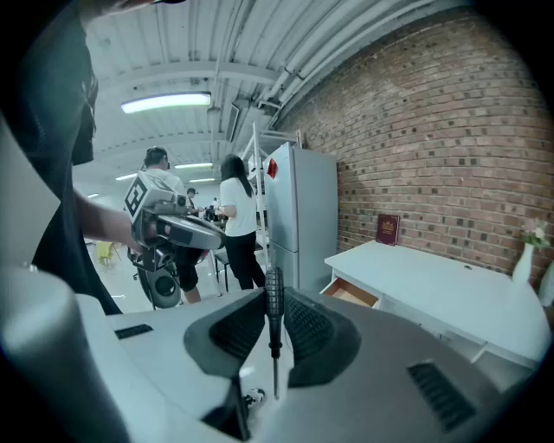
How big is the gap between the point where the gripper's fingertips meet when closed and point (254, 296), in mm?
16

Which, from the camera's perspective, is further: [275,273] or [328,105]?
[328,105]

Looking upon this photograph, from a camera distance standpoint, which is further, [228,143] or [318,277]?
[228,143]

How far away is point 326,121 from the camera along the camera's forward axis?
1.151m

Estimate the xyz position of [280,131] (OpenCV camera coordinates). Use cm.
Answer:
(7.3, -160.8, 201.3)

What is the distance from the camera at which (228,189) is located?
1026 millimetres

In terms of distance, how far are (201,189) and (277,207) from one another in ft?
11.883

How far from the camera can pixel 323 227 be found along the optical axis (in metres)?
1.130

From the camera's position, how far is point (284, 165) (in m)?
0.958

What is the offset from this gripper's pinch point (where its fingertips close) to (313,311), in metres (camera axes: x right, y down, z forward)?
(0.030, 0.001, -0.038)

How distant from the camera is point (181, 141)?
229.3 centimetres

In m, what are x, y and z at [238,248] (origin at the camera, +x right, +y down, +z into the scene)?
(-0.337, 0.232, 1.144)

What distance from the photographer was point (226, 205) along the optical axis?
3.401 ft

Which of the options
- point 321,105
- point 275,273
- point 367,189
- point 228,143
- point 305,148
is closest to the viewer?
point 275,273

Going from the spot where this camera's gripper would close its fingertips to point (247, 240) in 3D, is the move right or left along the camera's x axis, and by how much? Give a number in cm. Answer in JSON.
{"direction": "left", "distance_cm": 25.2}

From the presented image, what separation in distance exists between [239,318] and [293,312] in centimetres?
4.2

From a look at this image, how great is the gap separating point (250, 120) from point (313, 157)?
5.710 feet

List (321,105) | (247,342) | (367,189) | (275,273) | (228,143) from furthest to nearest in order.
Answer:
(228,143), (321,105), (367,189), (275,273), (247,342)

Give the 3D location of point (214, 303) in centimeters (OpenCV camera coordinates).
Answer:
(-4.0, 5.2, 7.2)

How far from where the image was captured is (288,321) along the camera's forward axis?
9.1cm

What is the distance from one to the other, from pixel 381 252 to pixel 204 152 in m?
4.550

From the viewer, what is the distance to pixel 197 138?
8.022 ft

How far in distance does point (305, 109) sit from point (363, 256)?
183.3 centimetres

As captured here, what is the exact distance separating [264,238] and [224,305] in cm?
141.5

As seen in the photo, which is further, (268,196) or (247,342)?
(268,196)

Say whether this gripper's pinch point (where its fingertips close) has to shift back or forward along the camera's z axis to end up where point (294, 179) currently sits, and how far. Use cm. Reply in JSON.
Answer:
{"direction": "forward", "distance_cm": 83.7}

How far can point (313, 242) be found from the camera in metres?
1.100
